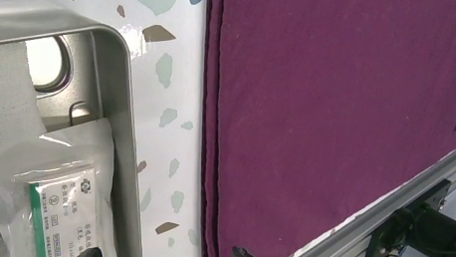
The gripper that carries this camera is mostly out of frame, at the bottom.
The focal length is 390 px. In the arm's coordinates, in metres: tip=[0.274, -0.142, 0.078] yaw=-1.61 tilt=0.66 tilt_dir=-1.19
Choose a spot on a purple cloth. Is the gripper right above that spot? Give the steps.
Purple cloth: at (344, 50)
Going straight down, the gripper lands at: (101, 184)
Offset right in the picture ≈ 0.195 m
Offset up in the picture ≈ 0.035 m
Picture right, in the arm's axes = (cos(yaw), sin(yaw)) = (cos(-1.61), sin(-1.61)) = (-0.039, -0.999)
Picture up, in the arm's axes = (-sin(yaw), cos(yaw)) = (0.999, -0.039)
Move = offset right × picture right + offset up × picture up = 0.195 × (-0.039, -0.999) + 0.035 × (0.999, -0.039) = (0.027, -0.196) m
Goal = tip + move = (0.274, -0.142) + (0.027, -0.196) = (0.301, -0.338) m
Length of the move = √(0.027² + (-0.196)²) = 0.198 m
Lined up (within 0.02 m)? 0.198 ≥ 0.02, so no
